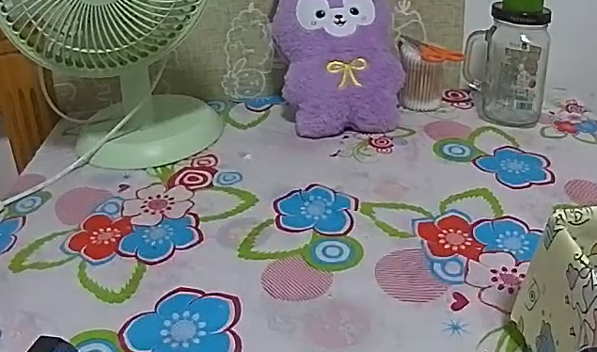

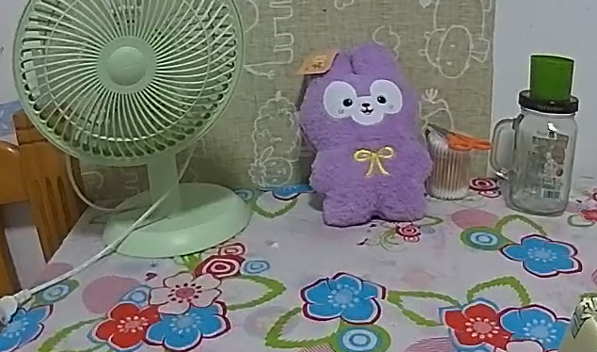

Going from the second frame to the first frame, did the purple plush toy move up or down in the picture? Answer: up
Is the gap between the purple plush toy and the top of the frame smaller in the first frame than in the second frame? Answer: yes
